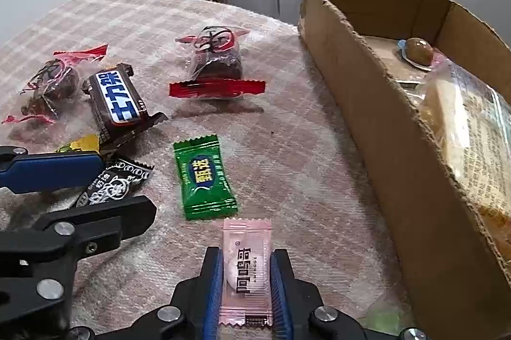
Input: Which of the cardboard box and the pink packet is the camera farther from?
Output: the pink packet
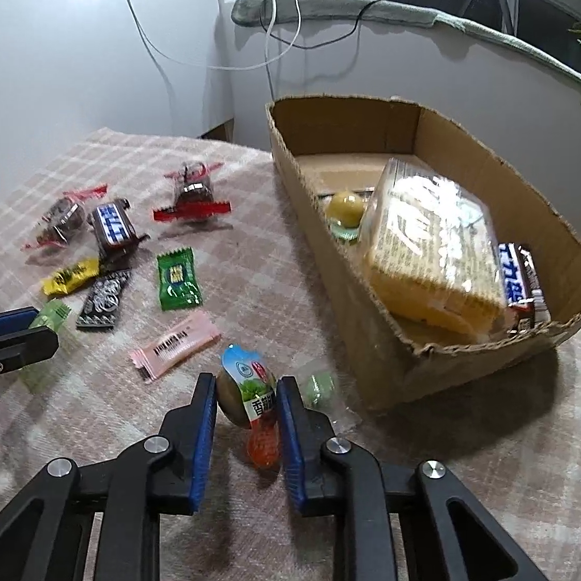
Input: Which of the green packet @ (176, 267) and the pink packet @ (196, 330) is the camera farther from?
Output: the green packet
